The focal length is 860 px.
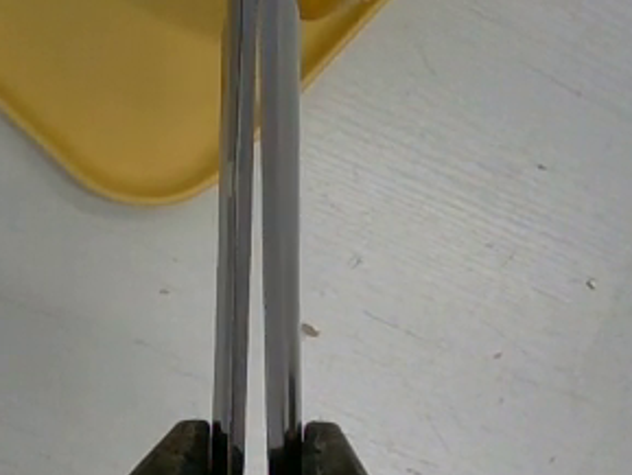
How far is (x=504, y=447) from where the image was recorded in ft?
1.045

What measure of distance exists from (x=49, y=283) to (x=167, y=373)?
0.051 metres

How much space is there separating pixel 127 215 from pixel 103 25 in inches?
2.44

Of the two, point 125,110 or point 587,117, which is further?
point 587,117

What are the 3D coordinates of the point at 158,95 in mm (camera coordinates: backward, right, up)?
(-292, -53, 47)

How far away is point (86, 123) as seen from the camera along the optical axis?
0.289m

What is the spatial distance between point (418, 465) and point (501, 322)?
0.061 meters

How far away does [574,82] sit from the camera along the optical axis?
0.317m

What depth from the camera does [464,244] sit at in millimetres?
313

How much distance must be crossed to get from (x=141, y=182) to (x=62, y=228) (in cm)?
3.1

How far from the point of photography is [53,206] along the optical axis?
0.290m

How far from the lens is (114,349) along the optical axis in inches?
11.60

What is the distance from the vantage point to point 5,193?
287mm

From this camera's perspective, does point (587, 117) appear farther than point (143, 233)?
Yes

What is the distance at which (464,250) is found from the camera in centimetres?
31.3

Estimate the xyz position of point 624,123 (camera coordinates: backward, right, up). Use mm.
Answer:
(-321, 111, 40)

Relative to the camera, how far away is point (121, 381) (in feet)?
0.969

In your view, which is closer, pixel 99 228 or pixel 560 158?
pixel 99 228

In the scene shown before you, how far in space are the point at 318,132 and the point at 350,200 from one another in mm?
26

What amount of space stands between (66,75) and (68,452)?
0.420 feet

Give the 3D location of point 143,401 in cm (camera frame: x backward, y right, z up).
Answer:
(-29.7, -6.1, -5.8)
